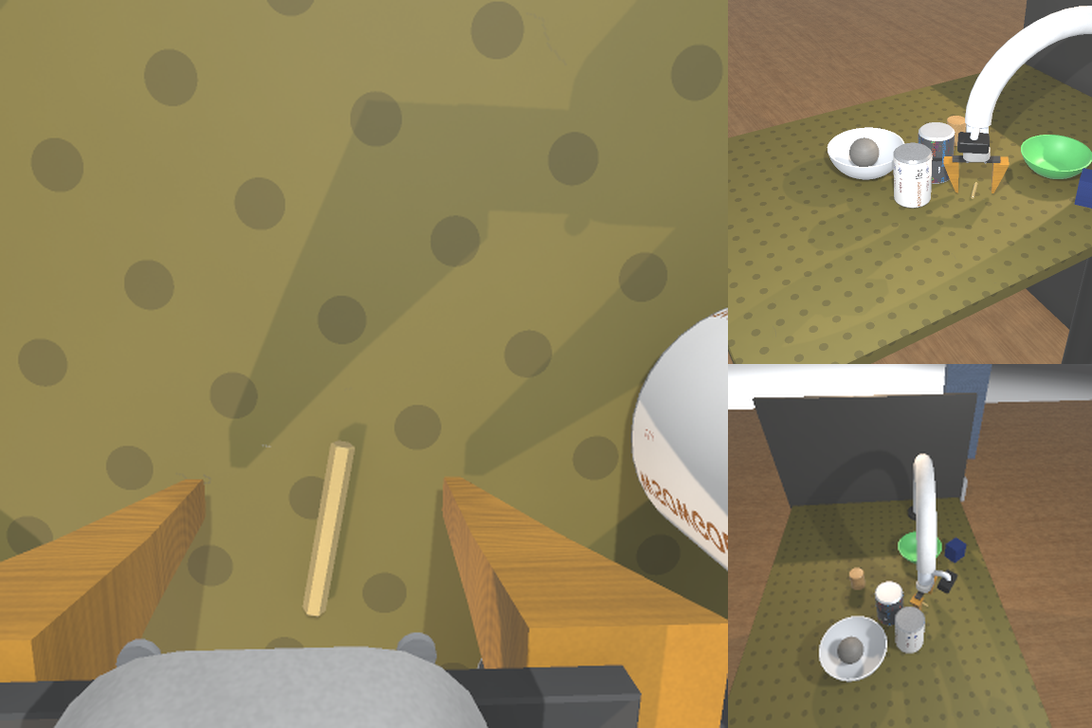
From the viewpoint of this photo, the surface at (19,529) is 160 millimeters away.
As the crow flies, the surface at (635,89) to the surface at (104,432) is 175 millimeters.
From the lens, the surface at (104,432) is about 154 millimeters away.
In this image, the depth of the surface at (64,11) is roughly 135 millimeters.
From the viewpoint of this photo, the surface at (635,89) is 134 millimeters away.
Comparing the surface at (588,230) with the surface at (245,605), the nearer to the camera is the surface at (588,230).
